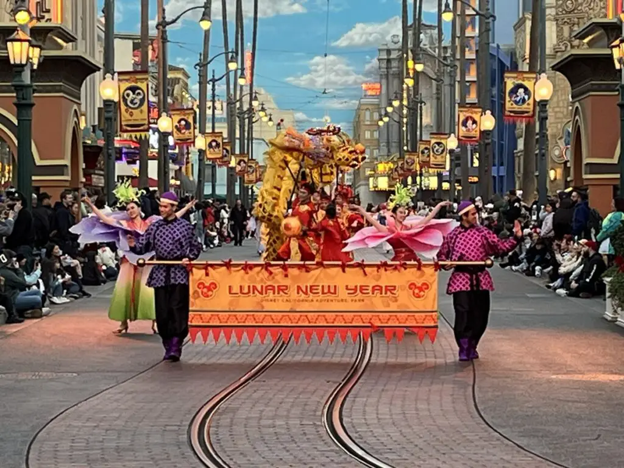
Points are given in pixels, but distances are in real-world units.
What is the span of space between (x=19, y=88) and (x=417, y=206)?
119ft

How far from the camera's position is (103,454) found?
952 centimetres

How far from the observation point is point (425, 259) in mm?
31781

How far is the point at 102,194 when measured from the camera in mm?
31719

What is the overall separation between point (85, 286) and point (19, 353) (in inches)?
447

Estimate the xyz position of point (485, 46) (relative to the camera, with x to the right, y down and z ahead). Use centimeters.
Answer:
(548, -590, 4219)

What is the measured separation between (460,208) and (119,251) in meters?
4.79

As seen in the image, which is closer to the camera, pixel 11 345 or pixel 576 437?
pixel 576 437

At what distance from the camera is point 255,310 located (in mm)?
14703

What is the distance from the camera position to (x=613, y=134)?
117 feet

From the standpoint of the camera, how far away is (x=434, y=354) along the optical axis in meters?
15.7

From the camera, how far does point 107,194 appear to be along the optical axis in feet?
110

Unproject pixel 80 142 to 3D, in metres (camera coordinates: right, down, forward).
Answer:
(-6.60, -2.60, 38.28)

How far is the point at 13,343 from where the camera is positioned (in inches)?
664

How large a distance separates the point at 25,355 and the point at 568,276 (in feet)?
42.4

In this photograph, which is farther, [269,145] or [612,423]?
[269,145]

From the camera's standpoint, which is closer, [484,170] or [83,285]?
[83,285]

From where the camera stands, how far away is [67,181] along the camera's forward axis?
35.8 meters

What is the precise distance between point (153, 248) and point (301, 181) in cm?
665

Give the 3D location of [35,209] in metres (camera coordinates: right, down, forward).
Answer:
(-5.16, -0.46, 24.95)

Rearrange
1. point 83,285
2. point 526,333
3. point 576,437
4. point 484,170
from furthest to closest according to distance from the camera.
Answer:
point 484,170
point 83,285
point 526,333
point 576,437

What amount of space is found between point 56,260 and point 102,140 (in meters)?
30.1

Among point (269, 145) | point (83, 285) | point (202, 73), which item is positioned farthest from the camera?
point (202, 73)
